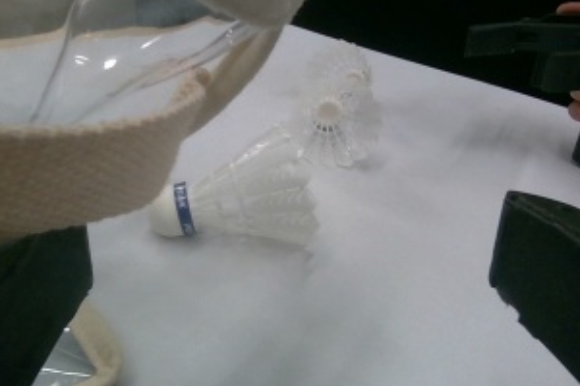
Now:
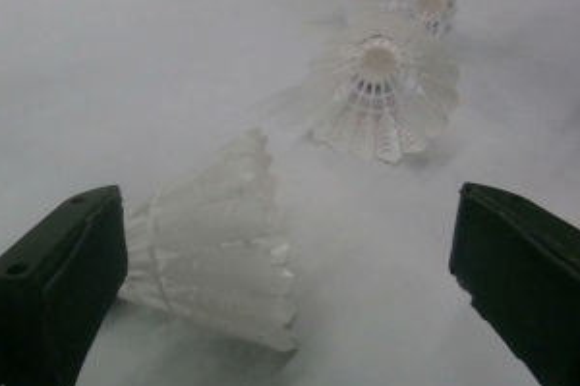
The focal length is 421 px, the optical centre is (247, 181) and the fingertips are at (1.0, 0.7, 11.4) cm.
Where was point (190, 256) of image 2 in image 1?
[267, 198]
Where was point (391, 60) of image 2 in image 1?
[337, 110]
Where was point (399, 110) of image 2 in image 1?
[346, 138]
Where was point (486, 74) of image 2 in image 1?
[396, 122]
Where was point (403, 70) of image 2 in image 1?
[345, 115]
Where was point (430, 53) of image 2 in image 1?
[362, 101]
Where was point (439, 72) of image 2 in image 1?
[370, 110]
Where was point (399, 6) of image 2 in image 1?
[334, 82]
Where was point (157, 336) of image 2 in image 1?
[228, 252]
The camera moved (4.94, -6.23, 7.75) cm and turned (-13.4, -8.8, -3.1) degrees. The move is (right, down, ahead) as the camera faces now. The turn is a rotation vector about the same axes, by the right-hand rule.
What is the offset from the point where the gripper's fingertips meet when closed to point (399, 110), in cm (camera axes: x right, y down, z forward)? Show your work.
In image 1: (346, 138)
Lens distortion: small
With the camera's turn undone = (346, 138) rotated by (13.4, 8.8, 3.1) degrees = (430, 37)
Shift in y = 37 - 110 = -73 px
Pixels from centre = 37 - 181 = -144 px
Depth = (focal length · move down - pixels from centre · move ahead) / shift = (421 · (-6.23) - (-144) · 7.75) / (-73) = (-2622.83 - (-1116)) / (-73) = -1506.83 / (-73) = 20.6 cm
Right of the camera = (x - centre x) · depth / focal length = (399 - 247) · 20.6 / 421 = 7.4 cm
Down from the camera = (y - centre y) · depth / focal length = (110 - 181) · 20.6 / 421 = -3.5 cm
Offset = (right, down, depth) - fingertips = (7.4, -3.5, 20.6) - (1.0, 0.7, 11.4) = (6.4, -4.2, 9.2) cm
Between the fingers? no
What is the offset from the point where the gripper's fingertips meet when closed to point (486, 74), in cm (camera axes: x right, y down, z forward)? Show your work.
In image 1: (396, 122)
Lens distortion: small
With the camera's turn undone = (396, 122) rotated by (13.4, 8.8, 3.1) degrees = (493, 19)
Shift in y = 19 - 74 = -55 px
Pixels from centre = 19 - 181 = -162 px
Depth = (focal length · move down - pixels from centre · move ahead) / shift = (421 · (-6.23) - (-162) · 7.75) / (-55) = (-2622.83 - (-1255.5)) / (-55) = -1367.33 / (-55) = 24.9 cm
Right of the camera = (x - centre x) · depth / focal length = (486 - 247) · 24.9 / 421 = 14.1 cm
Down from the camera = (y - centre y) · depth / focal length = (74 - 181) · 24.9 / 421 = -6.3 cm
Offset = (right, down, depth) - fingertips = (14.1, -6.3, 24.9) - (1.0, 0.7, 11.4) = (13.1, -7.0, 13.5) cm
Between the fingers? no
